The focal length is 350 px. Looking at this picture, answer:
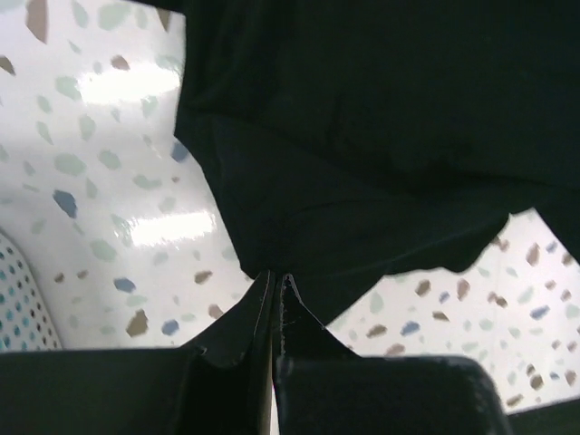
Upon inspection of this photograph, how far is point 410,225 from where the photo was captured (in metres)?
0.27

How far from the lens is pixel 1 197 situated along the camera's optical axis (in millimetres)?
240

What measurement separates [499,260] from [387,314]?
4.44 inches

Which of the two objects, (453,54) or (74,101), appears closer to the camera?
(74,101)

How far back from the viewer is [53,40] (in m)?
0.22

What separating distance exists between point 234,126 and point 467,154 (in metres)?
0.18

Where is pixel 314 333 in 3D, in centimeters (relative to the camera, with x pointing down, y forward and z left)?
(2.7, 8.3, -0.4)

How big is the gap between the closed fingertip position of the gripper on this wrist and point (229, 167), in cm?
12.0

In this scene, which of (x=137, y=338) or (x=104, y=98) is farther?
(x=137, y=338)

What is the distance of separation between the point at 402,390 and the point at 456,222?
0.894ft

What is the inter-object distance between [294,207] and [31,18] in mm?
202

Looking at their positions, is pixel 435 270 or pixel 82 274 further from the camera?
pixel 435 270

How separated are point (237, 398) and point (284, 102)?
0.742 feet

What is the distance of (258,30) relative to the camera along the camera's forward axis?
22.7 centimetres

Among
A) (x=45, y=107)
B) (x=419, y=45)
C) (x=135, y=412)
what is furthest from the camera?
(x=419, y=45)

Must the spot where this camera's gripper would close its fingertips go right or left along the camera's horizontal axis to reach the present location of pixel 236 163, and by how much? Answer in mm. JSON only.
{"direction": "left", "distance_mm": 33}

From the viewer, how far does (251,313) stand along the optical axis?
0.321 feet

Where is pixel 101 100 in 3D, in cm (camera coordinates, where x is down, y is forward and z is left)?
(-7.9, 23.1, 12.8)

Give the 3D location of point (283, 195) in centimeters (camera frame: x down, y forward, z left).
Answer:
(-1.9, 26.3, 0.9)

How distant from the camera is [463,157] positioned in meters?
0.27

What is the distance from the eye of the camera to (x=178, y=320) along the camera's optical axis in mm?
288

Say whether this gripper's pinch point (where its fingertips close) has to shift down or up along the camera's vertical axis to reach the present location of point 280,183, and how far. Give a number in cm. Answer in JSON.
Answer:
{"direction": "up", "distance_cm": 5.1}

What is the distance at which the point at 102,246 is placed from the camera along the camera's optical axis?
261mm

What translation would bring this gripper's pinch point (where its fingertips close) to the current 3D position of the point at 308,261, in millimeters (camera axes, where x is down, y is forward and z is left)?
(7, 123, -18)

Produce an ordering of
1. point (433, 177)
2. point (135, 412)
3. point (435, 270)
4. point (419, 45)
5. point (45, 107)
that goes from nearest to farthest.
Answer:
1. point (135, 412)
2. point (45, 107)
3. point (419, 45)
4. point (433, 177)
5. point (435, 270)

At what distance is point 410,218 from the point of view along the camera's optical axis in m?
0.27
